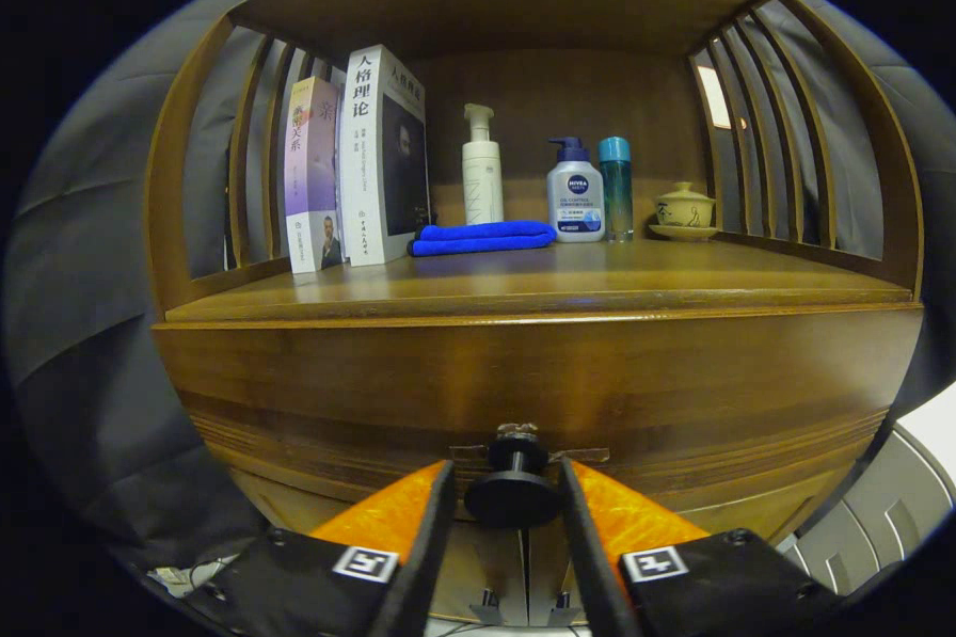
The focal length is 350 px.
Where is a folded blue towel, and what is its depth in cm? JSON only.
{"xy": [482, 237], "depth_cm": 31.0}
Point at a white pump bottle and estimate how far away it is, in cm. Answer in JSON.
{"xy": [481, 170], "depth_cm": 33.8}
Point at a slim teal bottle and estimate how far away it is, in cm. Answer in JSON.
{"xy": [616, 189], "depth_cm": 34.7}
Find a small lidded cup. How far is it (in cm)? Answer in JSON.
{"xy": [685, 209], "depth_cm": 34.7}
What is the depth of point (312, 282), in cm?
21.8
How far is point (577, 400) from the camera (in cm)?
14.6
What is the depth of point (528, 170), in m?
0.428
